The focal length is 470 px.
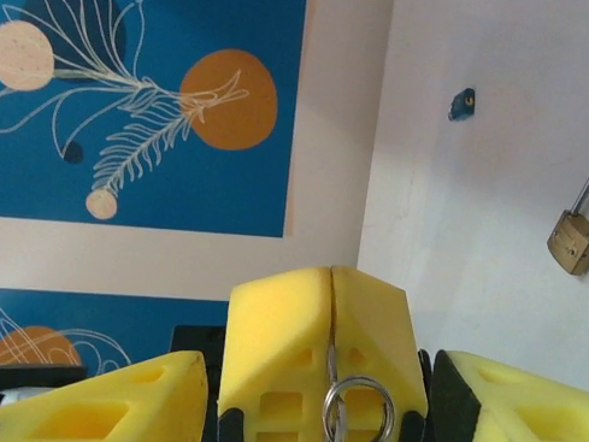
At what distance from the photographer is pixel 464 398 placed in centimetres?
7.5

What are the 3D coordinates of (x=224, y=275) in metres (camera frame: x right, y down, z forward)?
(-0.122, 0.095, 0.844)

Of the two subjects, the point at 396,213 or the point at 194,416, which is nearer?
the point at 194,416

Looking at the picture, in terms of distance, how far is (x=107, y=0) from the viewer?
730mm

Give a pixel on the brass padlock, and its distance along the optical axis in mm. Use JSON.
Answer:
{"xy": [582, 227], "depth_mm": 262}

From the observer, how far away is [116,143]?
0.78 metres

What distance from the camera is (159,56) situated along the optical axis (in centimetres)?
75.4

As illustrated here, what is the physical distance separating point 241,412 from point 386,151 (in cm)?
61.1

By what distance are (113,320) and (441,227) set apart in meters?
0.63

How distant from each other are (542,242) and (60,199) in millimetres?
744

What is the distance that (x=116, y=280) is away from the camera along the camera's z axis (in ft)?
2.75

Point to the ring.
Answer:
[357,417]

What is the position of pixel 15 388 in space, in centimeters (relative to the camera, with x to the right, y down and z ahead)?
(-20.8, 12.4, 36.3)

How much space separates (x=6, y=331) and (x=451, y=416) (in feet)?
3.14

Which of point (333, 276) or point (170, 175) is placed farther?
point (170, 175)

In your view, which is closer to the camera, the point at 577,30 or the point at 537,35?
the point at 577,30

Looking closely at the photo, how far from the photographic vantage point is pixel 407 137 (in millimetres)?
597

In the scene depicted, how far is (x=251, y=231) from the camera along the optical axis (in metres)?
0.83

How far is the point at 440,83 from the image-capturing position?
0.50m
